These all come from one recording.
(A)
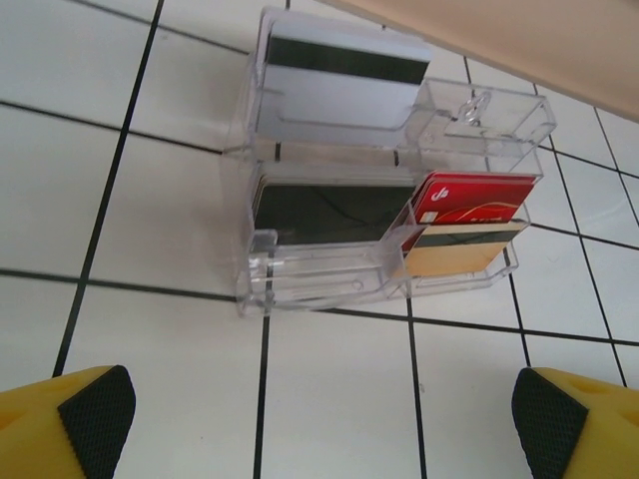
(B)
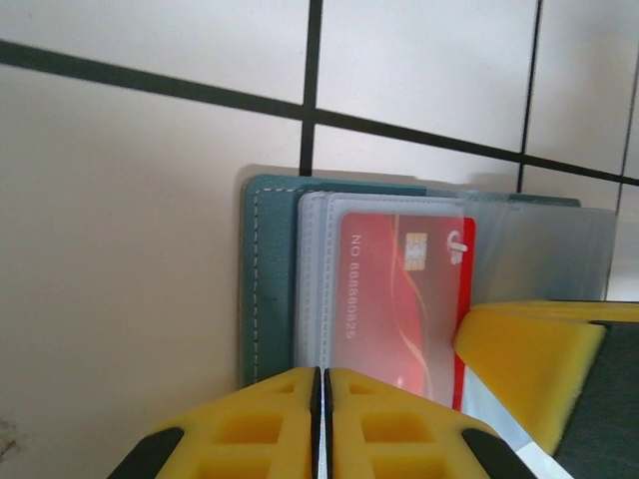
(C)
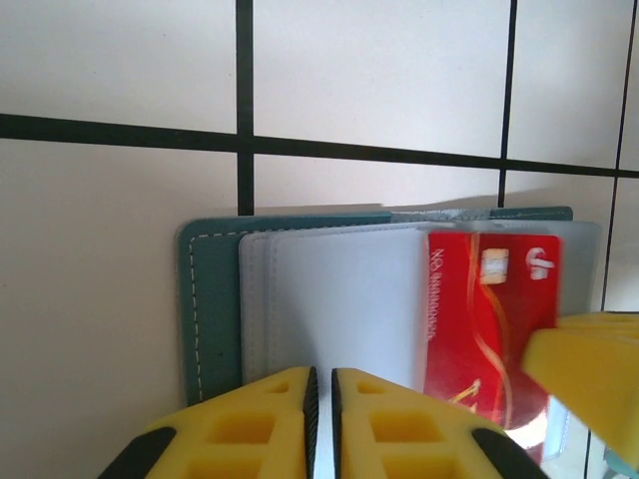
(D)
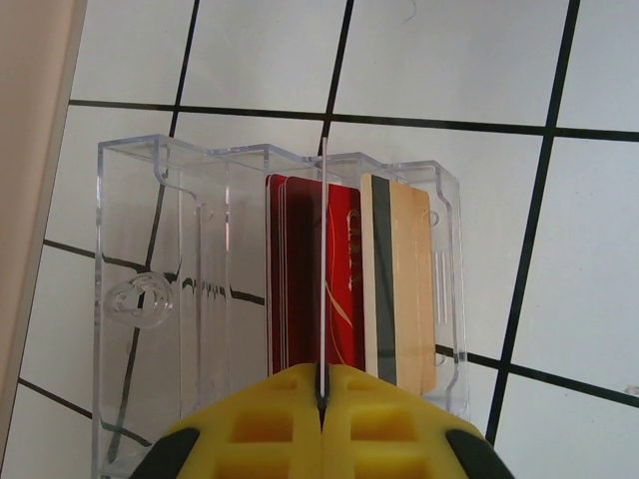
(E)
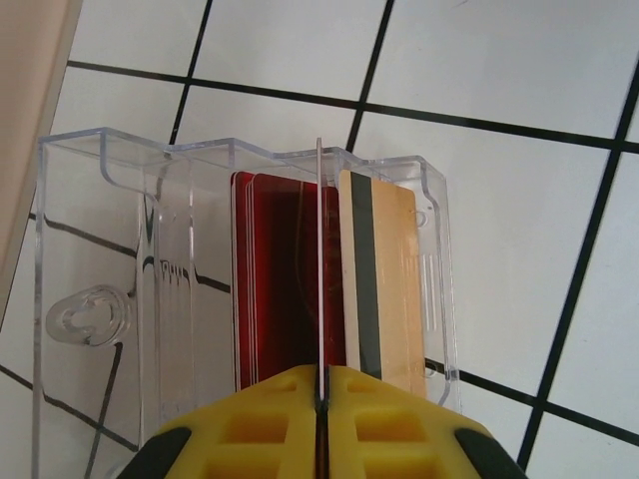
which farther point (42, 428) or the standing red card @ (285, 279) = point (42, 428)
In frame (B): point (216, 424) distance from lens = 6.6 cm
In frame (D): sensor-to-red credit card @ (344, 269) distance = 13.6 cm
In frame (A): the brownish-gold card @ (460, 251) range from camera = 26.6 cm
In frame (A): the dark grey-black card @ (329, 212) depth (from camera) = 20.2 cm
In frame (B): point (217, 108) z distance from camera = 8.5 cm
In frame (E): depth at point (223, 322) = 19.3 cm
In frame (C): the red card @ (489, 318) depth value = 12.4 cm
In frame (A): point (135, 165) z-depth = 24.0 cm
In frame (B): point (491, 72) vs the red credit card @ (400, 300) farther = point (491, 72)
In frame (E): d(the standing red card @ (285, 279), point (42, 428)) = 22.2 cm
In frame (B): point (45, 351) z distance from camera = 7.3 cm
